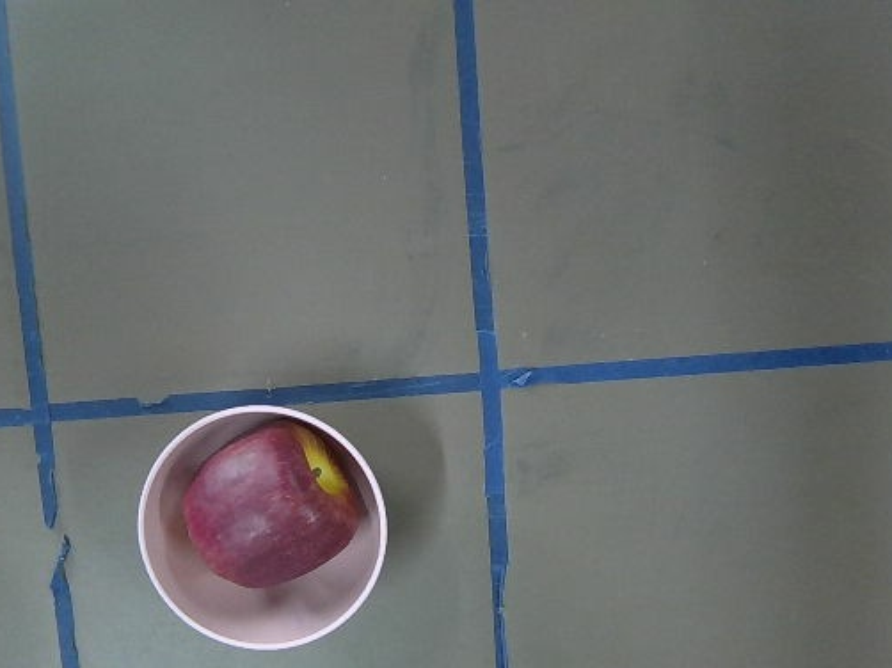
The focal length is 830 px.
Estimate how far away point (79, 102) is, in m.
0.426
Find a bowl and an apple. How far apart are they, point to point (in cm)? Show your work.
Bowl: at (288, 613), depth ≈ 41.9 cm
Apple: at (274, 507), depth ≈ 38.5 cm
Offset across the image ≈ 5.7 cm
Depth offset = 41.9 - 38.5 = 3.4 cm
Distance = √(offset across the image² + depth offset²) = √(5.7² + 3.4²) = 6.6 cm
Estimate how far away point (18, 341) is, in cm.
44.1
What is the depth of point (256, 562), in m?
0.389
